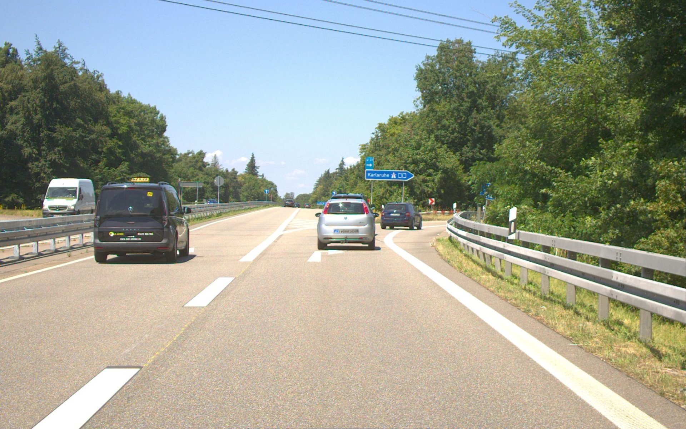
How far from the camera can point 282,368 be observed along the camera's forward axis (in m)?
10.8

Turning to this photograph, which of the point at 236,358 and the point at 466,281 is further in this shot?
the point at 466,281

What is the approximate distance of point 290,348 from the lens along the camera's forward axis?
12.3 meters

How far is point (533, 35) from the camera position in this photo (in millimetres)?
33438

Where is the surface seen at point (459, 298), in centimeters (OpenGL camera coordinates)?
(180, -133, -1857)

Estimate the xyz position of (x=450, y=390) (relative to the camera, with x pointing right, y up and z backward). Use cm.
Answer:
(86, -141, -965)

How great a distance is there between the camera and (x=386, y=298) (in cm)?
1819

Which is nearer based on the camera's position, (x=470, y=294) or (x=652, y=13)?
(x=470, y=294)

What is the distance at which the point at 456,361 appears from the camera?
11372 mm

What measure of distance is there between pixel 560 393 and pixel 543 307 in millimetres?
7245

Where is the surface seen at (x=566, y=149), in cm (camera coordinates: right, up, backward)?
(611, 164, -3312)

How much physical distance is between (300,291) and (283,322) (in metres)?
4.68

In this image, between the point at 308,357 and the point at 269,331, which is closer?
the point at 308,357

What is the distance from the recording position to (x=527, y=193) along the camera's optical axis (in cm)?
3551

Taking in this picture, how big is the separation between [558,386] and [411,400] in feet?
4.73

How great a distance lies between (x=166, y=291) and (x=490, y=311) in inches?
224

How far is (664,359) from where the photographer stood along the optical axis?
12038 mm

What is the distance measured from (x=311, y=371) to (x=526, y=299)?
7.75 m

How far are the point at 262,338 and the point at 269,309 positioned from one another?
353 centimetres

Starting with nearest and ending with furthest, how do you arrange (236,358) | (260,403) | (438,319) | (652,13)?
1. (260,403)
2. (236,358)
3. (438,319)
4. (652,13)

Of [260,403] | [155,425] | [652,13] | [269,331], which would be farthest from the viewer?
[652,13]

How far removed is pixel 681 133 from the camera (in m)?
24.2

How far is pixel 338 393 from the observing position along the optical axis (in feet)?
31.0
